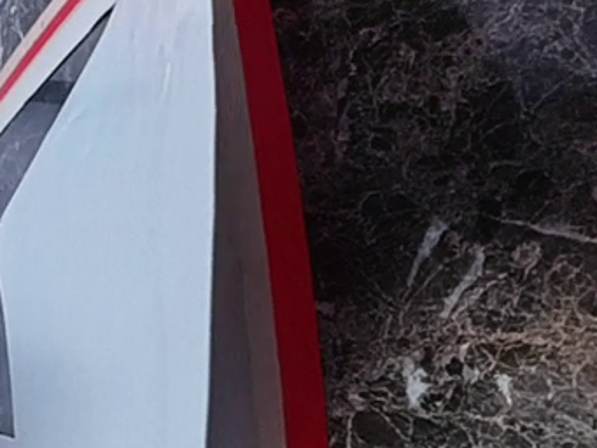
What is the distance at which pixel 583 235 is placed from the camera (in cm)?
14.6

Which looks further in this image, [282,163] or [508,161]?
[282,163]

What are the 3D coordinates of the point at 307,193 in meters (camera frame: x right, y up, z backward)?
(0.003, 0.011, -0.218)

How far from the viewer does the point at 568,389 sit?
0.145 metres

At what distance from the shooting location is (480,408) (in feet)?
0.536

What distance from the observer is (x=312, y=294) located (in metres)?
0.212

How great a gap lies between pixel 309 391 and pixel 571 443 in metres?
0.092

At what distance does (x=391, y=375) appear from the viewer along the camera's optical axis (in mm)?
186

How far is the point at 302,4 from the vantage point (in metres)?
0.222

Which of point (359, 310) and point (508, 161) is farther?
point (359, 310)

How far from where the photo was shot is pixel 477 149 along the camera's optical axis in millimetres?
170

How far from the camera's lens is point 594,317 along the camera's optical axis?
0.142m

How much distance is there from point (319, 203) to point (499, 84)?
7.8 cm

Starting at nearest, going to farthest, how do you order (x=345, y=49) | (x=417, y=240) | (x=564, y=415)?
(x=564, y=415)
(x=417, y=240)
(x=345, y=49)

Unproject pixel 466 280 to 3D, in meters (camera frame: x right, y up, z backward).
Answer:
(0.049, -0.016, -0.170)

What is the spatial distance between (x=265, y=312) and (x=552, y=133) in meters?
0.108

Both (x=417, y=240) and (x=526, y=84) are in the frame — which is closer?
(x=526, y=84)

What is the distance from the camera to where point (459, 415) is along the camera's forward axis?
168 millimetres

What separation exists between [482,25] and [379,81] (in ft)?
0.136

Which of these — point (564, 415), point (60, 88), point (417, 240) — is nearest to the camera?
point (564, 415)

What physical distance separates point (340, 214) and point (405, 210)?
0.088ft

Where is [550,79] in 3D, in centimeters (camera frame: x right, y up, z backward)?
(7.1, 4.0, -15.4)

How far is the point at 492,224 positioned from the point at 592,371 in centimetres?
4.9
